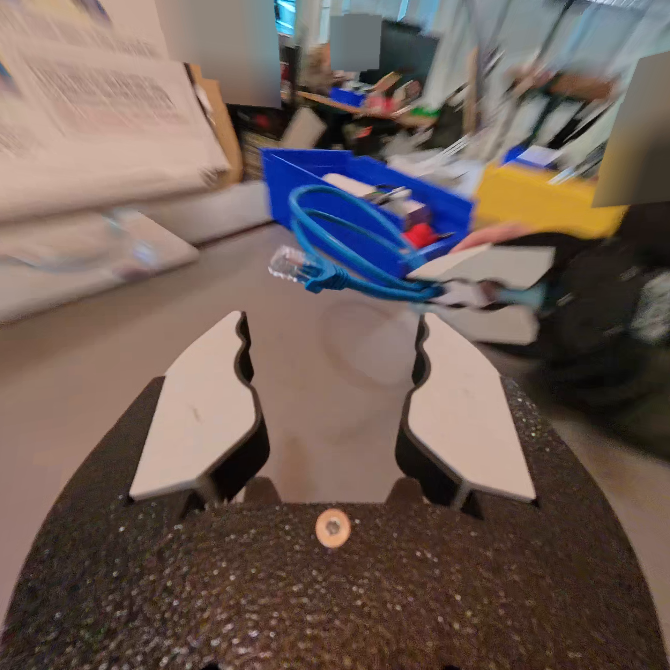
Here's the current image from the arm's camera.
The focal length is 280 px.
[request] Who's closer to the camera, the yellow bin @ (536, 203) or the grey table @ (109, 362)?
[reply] grey table
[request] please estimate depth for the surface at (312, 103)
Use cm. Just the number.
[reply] 303.5
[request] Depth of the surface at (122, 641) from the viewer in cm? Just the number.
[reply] 3.8
